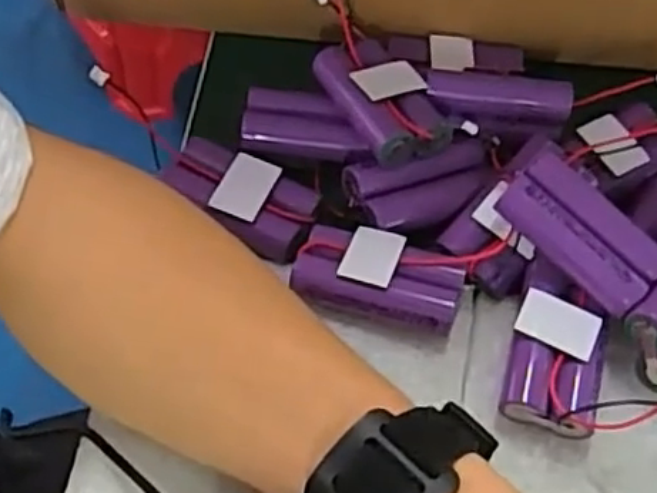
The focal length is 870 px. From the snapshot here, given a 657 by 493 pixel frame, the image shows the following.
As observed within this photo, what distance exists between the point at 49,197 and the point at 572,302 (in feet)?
0.654

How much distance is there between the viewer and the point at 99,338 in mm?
308

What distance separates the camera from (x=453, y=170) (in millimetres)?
383

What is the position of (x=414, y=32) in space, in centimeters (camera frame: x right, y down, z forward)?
(4.1, -10.3, 41.7)

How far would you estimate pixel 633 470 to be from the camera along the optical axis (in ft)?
1.057

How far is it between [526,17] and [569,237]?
0.125 m

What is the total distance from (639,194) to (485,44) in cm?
10.5

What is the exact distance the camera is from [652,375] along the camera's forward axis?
32.8cm

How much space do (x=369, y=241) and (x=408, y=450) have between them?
0.117 m

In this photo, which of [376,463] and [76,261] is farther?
[76,261]

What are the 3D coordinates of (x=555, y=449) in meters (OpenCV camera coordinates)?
(0.086, 0.077, 0.328)

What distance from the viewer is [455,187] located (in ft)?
1.237

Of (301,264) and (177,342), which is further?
(301,264)

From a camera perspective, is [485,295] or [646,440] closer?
[646,440]

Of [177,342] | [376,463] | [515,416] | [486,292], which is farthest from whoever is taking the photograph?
[486,292]

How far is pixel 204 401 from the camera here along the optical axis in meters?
0.290

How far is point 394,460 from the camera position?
0.253 m

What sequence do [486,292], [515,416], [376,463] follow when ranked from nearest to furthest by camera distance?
[376,463], [515,416], [486,292]

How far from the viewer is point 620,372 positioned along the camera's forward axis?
1.149 ft

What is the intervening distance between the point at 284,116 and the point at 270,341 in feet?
0.452

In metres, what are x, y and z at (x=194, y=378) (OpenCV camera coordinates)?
(-0.044, 0.043, 0.290)

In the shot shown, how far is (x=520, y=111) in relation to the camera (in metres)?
0.392
